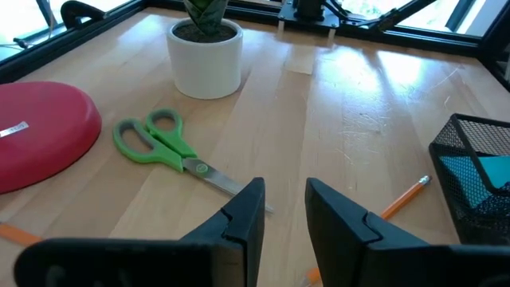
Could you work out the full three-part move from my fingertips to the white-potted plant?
Left: 7.7 cm; up: 7.4 cm; forward: 25.0 cm
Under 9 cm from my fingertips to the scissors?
Nope
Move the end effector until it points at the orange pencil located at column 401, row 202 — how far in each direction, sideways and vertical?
Right: 12.7 cm; down: 7.9 cm
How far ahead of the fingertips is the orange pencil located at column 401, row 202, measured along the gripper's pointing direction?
Roughly 11.6 cm
